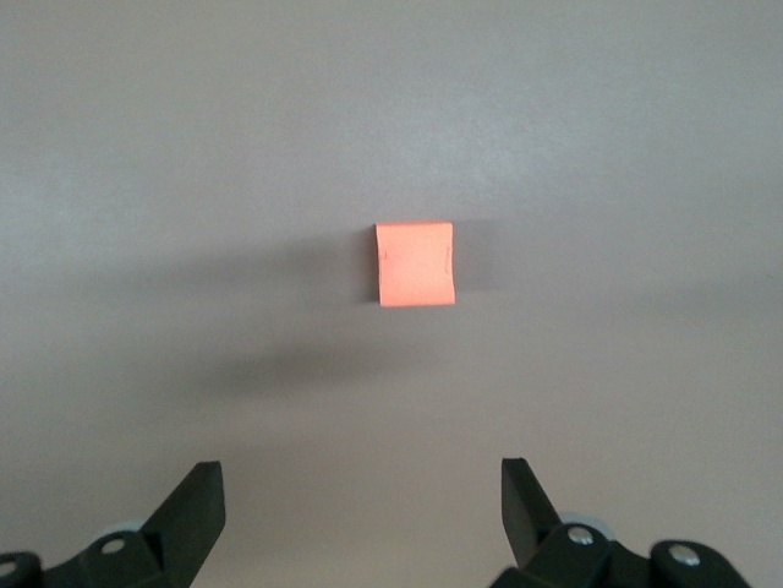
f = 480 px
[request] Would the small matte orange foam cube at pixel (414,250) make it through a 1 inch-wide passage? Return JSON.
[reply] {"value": false}
